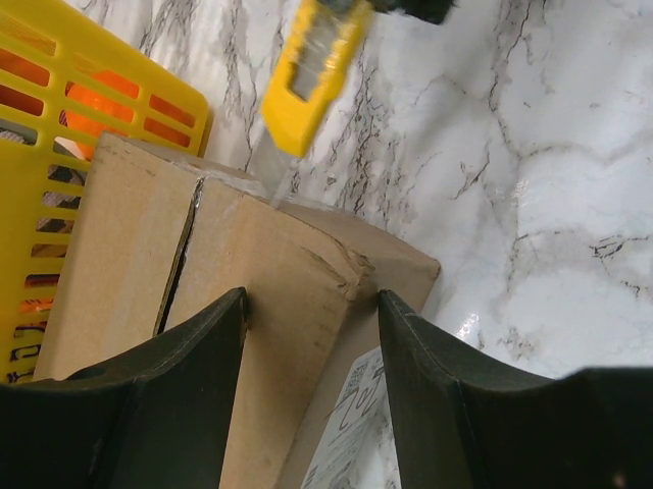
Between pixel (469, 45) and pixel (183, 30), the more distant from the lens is pixel (183, 30).
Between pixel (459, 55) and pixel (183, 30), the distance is 0.23 m.
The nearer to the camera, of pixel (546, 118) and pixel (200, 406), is pixel (200, 406).
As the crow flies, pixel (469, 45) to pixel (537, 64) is 0.04 m.
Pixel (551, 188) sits 0.19 m from the camera.
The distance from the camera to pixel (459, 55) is 0.22 m.
